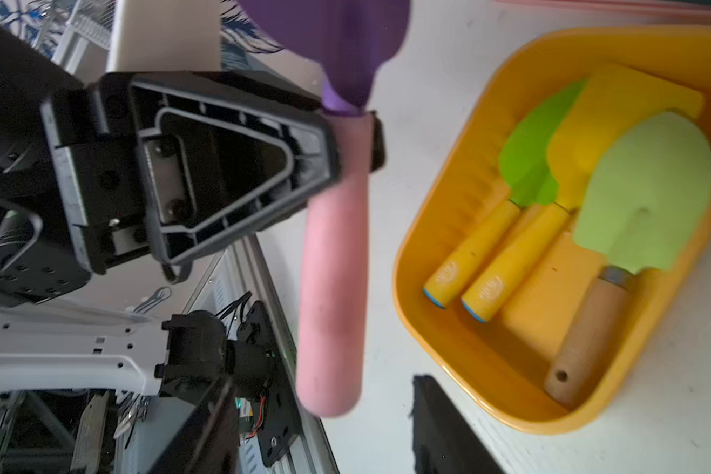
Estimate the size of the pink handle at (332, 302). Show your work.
Actual size ≈ 8.9 cm
Edges: (326, 416), (344, 117)
Apparent size = √((344 - 326)² + (416 - 117)²) = 300 px
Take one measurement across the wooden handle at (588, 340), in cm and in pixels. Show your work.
Actual size ≈ 8.9 cm
Edges: (560, 402), (622, 270)
Apparent size = √((622 - 560)² + (402 - 270)²) = 146 px
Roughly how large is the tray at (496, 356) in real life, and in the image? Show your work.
Actual size ≈ 24.5 cm
Edges: (463, 387), (680, 26)
Apparent size = √((680 - 463)² + (387 - 26)²) = 421 px
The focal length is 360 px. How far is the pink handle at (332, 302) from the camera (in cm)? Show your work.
Depth = focal length · actual size / apparent size = 360 · 8.9 / 300 = 10.7 cm
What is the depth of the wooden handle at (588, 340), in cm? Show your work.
Depth = focal length · actual size / apparent size = 360 · 8.9 / 146 = 21.9 cm
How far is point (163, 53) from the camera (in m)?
0.136
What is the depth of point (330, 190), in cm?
10.0
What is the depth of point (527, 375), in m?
0.265
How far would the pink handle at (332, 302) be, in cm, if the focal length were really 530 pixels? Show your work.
Depth = focal length · actual size / apparent size = 530 · 8.9 / 300 = 15.7 cm
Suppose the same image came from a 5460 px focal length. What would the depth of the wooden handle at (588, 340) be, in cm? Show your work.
Depth = focal length · actual size / apparent size = 5460 · 8.9 / 146 = 332.8 cm
